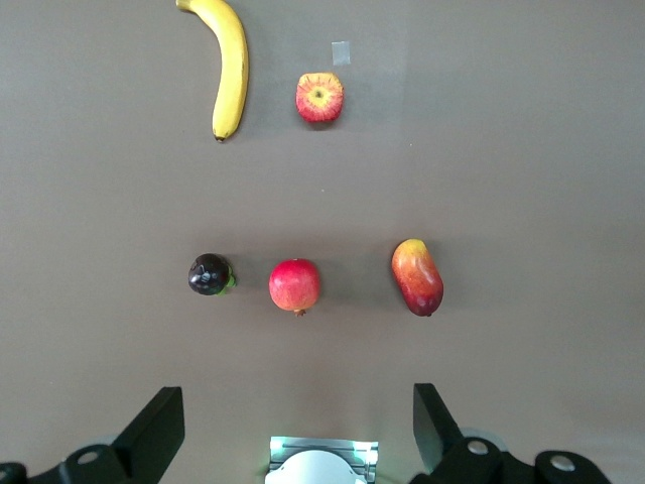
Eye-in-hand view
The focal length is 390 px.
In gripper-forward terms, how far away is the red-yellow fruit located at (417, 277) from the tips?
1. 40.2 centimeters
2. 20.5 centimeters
1. 40.2 centimeters
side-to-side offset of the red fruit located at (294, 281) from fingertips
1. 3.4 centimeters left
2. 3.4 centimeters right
1. 3.4 centimeters left
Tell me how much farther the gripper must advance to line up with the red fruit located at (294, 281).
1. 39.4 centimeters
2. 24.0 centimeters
1. 39.4 centimeters
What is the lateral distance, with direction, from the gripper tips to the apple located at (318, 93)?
0.1 centimeters right
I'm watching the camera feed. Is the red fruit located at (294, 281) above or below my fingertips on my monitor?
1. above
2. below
1. above
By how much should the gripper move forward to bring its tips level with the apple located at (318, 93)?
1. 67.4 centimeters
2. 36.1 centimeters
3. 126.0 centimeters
2. 36.1 centimeters
